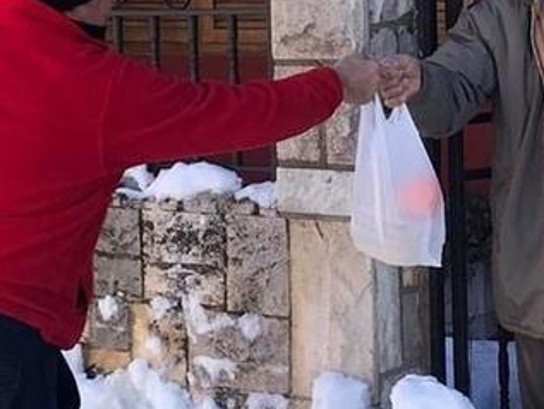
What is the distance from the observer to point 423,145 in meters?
5.31

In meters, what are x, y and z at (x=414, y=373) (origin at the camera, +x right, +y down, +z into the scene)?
(0.42, 0.50, 5.78)

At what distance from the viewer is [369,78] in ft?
16.1

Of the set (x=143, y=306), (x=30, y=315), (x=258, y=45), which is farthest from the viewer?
(x=258, y=45)

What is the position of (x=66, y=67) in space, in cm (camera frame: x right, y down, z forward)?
(-45, -30, 423)

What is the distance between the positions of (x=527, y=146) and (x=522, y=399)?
77cm

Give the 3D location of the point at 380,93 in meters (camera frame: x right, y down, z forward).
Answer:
(0.28, -0.29, 5.10)

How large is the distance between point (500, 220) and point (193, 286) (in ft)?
3.83

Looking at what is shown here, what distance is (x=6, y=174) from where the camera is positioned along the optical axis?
4.25 m

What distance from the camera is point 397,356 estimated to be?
18.8 ft

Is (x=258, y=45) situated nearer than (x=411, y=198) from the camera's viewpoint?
No

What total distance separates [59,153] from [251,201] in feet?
5.59

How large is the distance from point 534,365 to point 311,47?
3.66 ft

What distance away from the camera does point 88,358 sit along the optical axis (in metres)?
6.35

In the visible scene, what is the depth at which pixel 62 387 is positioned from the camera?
179 inches

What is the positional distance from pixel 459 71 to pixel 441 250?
53 centimetres

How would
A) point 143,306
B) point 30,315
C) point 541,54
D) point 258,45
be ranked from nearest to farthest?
1. point 30,315
2. point 541,54
3. point 143,306
4. point 258,45

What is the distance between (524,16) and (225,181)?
126 centimetres

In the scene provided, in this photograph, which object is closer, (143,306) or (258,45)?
(143,306)

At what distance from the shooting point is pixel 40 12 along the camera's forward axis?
430 centimetres

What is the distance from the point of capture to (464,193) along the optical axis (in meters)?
5.76

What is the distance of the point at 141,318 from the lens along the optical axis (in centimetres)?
621

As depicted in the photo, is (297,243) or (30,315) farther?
(297,243)
